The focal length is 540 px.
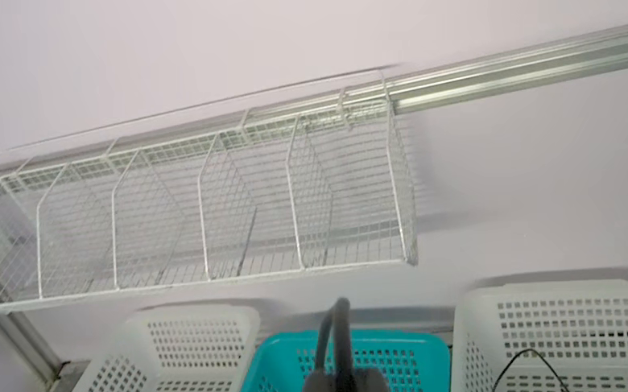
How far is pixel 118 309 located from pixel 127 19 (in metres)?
0.51

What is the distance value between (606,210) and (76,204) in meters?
0.72

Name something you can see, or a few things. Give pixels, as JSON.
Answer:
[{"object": "black cable", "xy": [339, 330]}]

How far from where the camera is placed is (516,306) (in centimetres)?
70.8

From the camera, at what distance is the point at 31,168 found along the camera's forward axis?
766 mm

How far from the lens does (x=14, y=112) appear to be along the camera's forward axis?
74.6 cm

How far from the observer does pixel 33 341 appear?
3.425 ft

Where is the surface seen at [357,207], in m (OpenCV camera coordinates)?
(0.059, 0.009, 0.720)

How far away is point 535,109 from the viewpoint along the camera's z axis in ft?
1.97

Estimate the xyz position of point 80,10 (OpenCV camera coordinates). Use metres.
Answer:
(-0.275, -0.208, 0.629)

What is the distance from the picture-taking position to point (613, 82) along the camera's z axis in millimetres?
560

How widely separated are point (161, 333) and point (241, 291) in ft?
0.47

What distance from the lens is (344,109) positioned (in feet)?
2.02

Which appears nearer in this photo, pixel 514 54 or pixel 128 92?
pixel 514 54

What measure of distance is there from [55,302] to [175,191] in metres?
0.18

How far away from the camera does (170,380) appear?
93.9 cm

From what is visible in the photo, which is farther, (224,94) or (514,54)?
(224,94)

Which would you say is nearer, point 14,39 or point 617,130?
point 617,130
